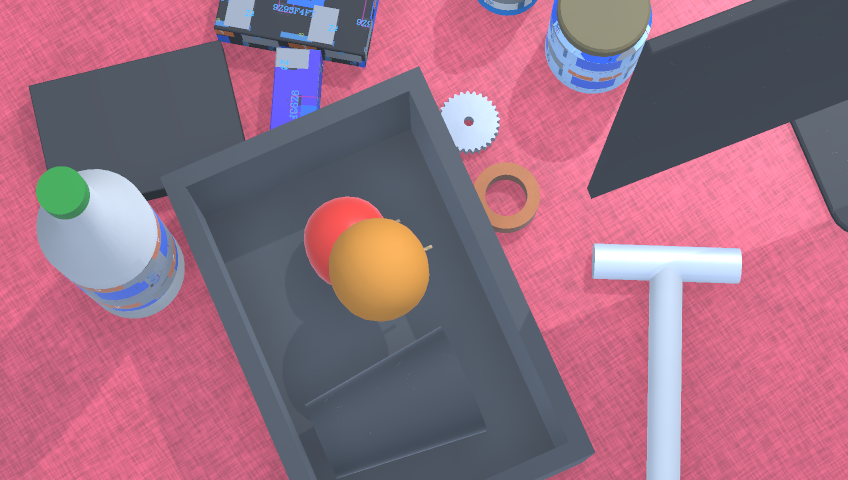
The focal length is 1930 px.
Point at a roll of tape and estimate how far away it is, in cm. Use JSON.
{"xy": [521, 180], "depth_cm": 146.3}
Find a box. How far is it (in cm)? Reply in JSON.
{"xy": [140, 116], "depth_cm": 146.3}
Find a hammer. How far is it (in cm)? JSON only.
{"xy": [665, 328], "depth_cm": 143.6}
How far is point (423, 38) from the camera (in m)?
1.502
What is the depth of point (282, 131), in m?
1.366
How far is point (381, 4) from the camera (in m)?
1.507
